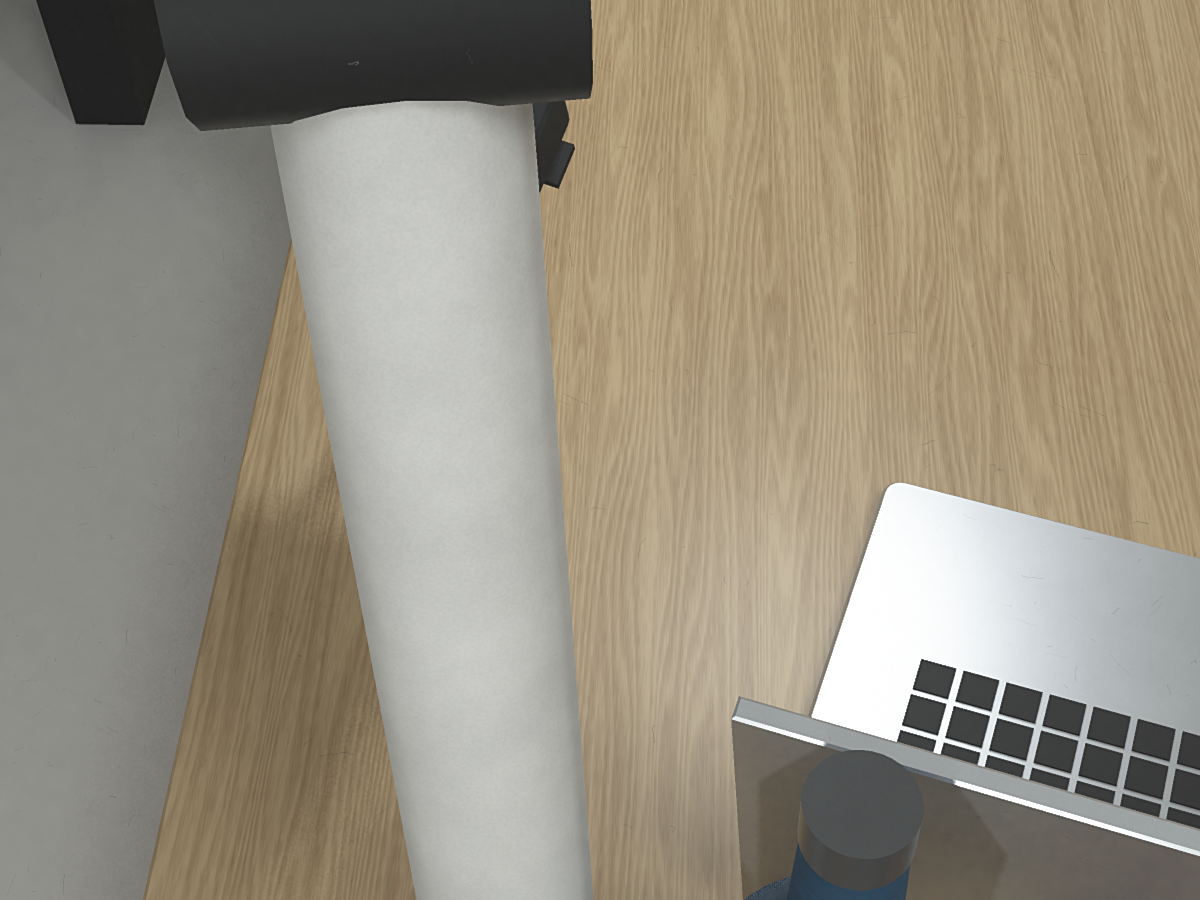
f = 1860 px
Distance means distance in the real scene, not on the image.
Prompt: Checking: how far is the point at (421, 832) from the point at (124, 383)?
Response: Around 70.8in

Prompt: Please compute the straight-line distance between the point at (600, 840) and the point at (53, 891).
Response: Around 45.0in

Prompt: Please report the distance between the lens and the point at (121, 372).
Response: Around 86.0in

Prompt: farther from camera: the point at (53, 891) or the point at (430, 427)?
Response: The point at (53, 891)

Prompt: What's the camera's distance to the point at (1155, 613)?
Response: Around 32.8in

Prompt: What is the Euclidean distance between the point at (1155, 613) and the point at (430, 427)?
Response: Around 21.9in

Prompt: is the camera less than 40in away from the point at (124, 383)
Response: No

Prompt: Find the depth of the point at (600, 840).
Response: Around 30.9in

